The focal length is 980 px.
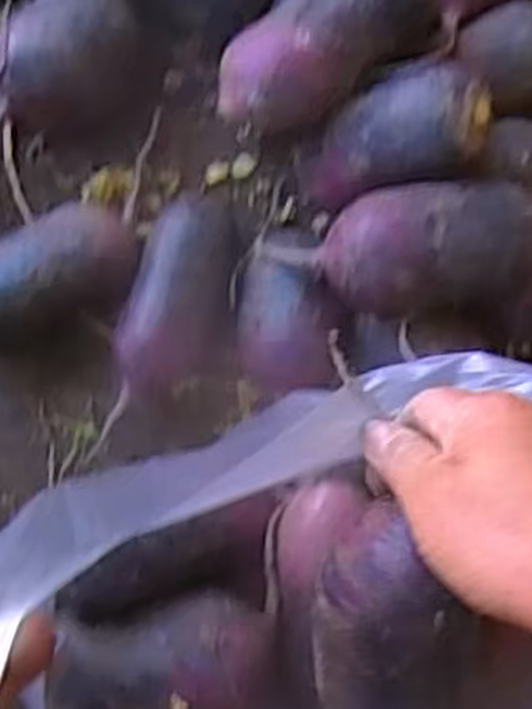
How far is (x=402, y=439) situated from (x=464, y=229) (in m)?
0.174

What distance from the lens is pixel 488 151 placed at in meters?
0.556

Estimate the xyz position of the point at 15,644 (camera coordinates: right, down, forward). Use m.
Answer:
(-0.060, 0.070, 0.226)

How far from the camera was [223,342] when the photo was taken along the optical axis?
1.941ft

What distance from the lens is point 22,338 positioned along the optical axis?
0.573 meters

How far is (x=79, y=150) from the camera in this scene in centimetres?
62.0

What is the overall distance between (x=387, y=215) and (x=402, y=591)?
211mm

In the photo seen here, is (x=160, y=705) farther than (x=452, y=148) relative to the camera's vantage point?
No

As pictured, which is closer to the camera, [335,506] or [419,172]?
[335,506]

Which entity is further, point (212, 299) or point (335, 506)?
point (212, 299)

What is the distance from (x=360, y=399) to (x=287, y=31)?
0.222 meters

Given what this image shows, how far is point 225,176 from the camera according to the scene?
627 mm

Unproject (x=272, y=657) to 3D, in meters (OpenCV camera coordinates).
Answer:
(0.003, 0.155, 0.491)

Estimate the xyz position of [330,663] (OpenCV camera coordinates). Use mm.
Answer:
(29, 139, 430)

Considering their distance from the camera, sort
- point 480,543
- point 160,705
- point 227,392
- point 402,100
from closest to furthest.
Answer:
point 480,543 → point 160,705 → point 402,100 → point 227,392

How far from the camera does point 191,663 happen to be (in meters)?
0.459

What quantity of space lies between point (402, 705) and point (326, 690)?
4.1 cm

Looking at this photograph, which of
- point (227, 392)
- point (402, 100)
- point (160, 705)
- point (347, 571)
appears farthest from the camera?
point (227, 392)

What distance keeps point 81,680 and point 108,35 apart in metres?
0.358

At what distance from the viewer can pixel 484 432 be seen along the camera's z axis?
36.1cm

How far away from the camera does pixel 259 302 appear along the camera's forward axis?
1.878 ft

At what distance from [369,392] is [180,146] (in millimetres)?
275

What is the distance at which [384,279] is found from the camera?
0.529m
